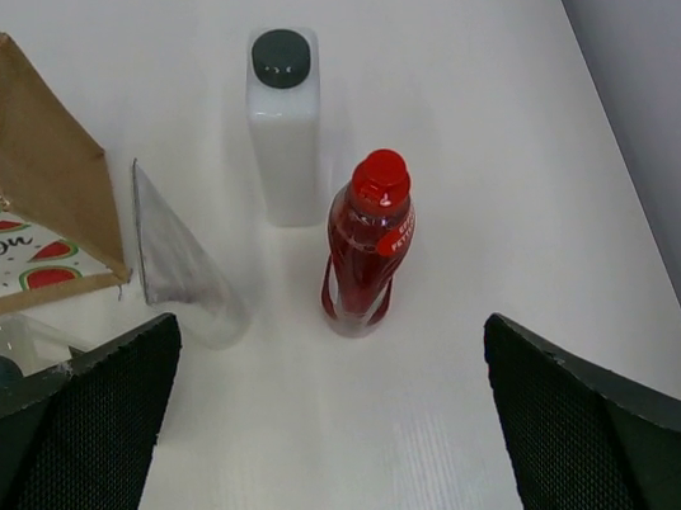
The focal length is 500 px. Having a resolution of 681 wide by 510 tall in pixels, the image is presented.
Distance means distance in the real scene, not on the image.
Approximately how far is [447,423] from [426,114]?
11.48 inches

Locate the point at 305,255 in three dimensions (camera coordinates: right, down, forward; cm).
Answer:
(-3.1, 0.1, 43.8)

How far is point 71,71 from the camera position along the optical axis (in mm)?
499

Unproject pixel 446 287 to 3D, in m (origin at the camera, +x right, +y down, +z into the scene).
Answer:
(0.092, 0.028, 0.432)

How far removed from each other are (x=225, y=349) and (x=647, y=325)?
360 millimetres

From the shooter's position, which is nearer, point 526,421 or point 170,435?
point 526,421

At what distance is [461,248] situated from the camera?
1.461 ft

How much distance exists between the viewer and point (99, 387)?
3.88 inches

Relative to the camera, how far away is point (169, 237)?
26.8 centimetres

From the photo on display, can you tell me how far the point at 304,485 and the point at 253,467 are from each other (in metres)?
0.04

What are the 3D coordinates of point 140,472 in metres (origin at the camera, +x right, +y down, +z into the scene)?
(-0.048, 0.053, 0.120)

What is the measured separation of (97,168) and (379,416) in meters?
0.32

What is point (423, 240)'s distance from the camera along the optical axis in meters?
0.45

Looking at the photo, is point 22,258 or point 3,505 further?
point 22,258

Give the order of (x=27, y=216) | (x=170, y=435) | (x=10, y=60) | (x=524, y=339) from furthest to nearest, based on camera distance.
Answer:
1. (x=170, y=435)
2. (x=10, y=60)
3. (x=27, y=216)
4. (x=524, y=339)

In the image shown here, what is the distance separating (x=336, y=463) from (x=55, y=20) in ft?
1.73

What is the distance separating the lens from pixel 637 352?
1.369 ft

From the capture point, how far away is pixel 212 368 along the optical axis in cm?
40.1

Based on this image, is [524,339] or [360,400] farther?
[360,400]

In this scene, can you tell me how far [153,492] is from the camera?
0.37 metres

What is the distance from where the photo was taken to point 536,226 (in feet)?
1.49

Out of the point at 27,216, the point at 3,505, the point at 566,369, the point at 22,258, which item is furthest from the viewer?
the point at 22,258

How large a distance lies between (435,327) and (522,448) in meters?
0.30
